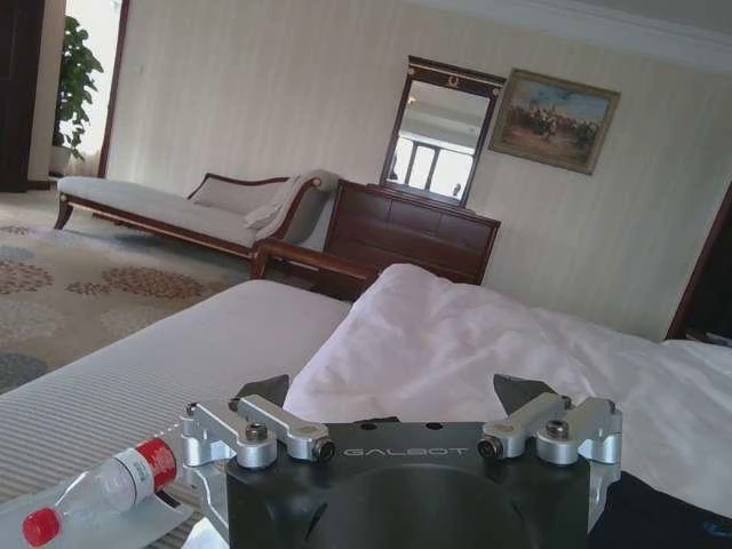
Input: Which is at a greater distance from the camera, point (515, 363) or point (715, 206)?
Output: Point (715, 206) is the farther one.
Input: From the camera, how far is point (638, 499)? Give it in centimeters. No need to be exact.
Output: Roughly 48 centimetres.
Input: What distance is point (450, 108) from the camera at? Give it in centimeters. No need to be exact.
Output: About 340 centimetres from the camera.
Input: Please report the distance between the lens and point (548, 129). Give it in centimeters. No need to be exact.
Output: It's roughly 337 centimetres from the lens.
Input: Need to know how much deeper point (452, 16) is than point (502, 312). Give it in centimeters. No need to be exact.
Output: Around 203 centimetres deeper.
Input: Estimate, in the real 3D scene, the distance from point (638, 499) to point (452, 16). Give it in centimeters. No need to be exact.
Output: Close to 361 centimetres.
